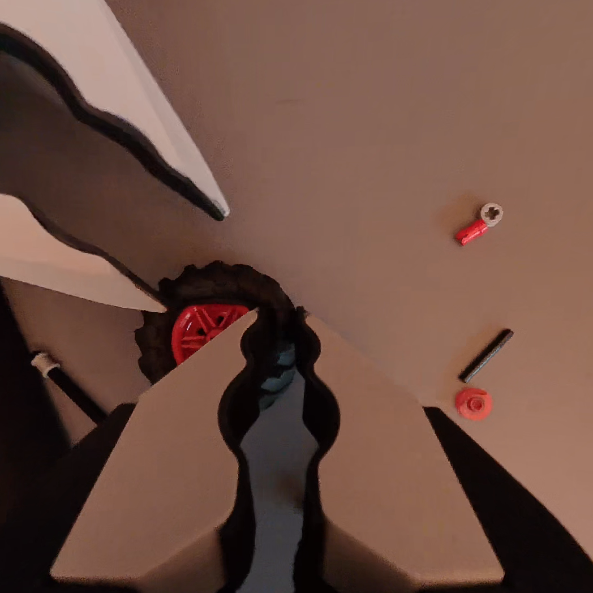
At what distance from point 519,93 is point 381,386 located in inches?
5.37

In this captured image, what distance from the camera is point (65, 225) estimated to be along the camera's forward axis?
189 mm

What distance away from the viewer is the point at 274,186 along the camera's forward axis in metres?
0.184

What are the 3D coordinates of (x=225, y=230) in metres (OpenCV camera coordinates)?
(-0.028, -0.023, 0.182)

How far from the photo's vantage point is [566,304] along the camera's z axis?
164 millimetres

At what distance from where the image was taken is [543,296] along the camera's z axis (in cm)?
16.5

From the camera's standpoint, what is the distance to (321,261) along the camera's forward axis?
0.176 meters

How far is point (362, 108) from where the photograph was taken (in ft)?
0.612

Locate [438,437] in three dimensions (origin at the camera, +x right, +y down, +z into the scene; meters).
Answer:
(0.027, 0.028, 0.086)

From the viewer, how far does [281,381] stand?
0.500ft

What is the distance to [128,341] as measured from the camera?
0.177 meters

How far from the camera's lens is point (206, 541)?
0.063 metres

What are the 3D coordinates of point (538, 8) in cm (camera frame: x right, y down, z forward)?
(8.7, -10.0, 18.7)
